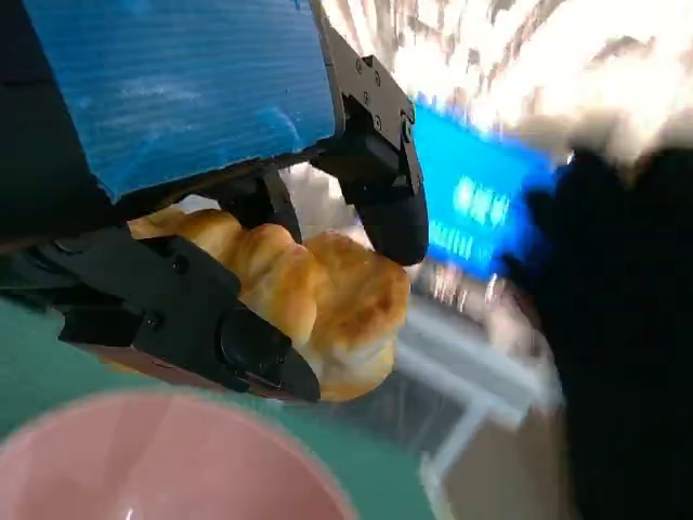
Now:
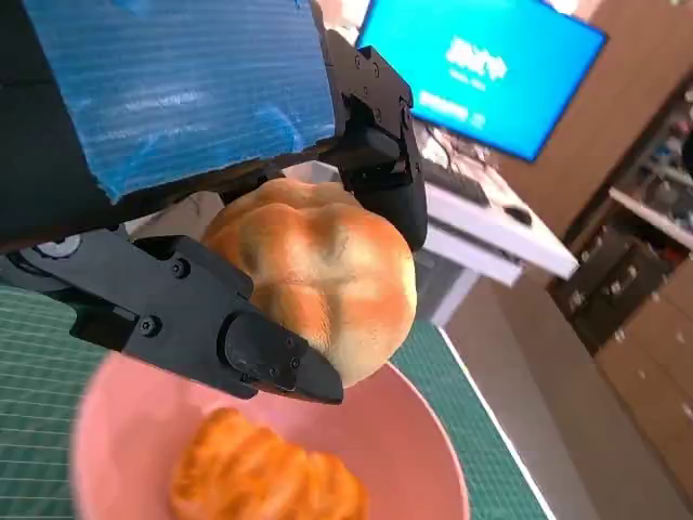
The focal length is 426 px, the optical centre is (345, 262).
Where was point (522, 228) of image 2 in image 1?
[527, 366]
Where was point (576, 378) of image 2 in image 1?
out of view
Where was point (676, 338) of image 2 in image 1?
out of view
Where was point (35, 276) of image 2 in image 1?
on the gripper
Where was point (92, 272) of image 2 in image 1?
on the gripper
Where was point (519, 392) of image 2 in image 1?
out of view
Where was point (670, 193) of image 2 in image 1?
out of view
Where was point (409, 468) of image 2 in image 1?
out of view
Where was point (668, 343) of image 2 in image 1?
out of view
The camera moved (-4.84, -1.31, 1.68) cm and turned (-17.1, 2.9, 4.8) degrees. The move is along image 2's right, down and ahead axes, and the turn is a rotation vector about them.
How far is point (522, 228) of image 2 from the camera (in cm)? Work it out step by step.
In image 1: (527, 366)
Lens distortion: small
With the camera's turn undone = (527, 366) rotated by (17.1, -2.9, -4.8) degrees = (501, 222)
Parallax in x = 501 - 522 = -21 px
Pixels from centre = 501 - 345 = 156 px
Depth = (focal length · move right - pixels from centre · move ahead) / parallax = (426 · (-4.84) - 156 · 1.68) / (-21) = (-2061.84 - 262.08) / (-21) = -2323.92 / (-21) = 110.7 cm
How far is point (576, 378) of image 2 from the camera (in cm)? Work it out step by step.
In image 1: out of view, so can't triangulate
Depth by eye ≈ 233.8 cm
